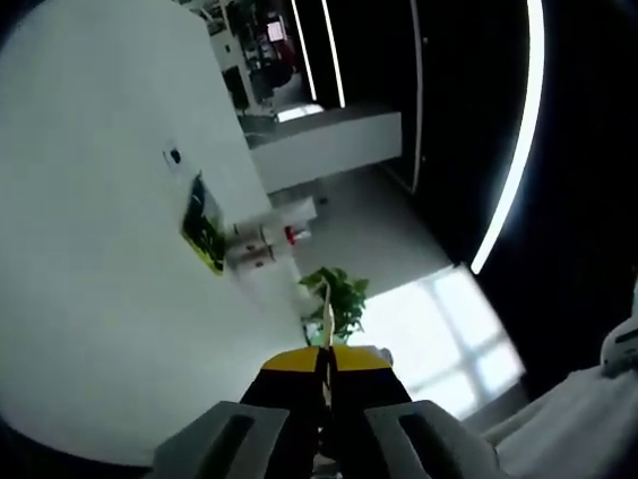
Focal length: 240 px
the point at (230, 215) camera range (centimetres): 52
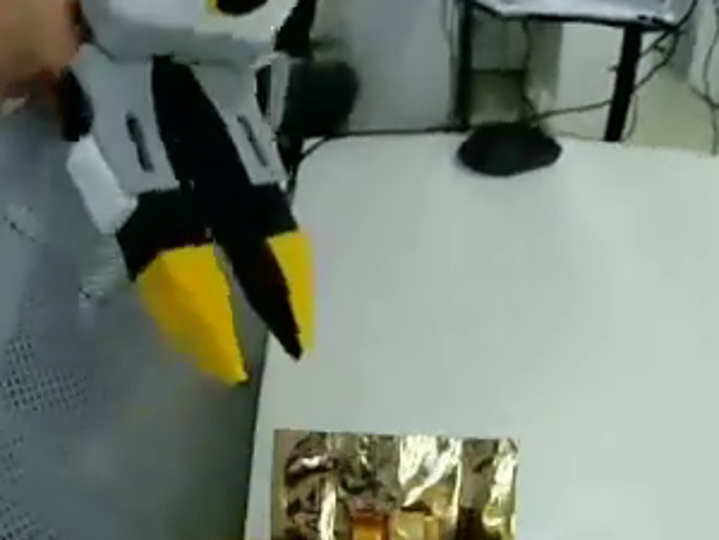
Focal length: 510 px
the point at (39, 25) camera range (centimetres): 16
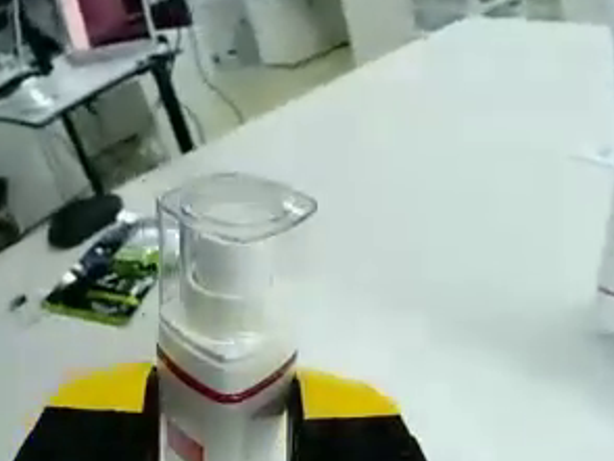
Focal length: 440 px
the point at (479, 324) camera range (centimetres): 26
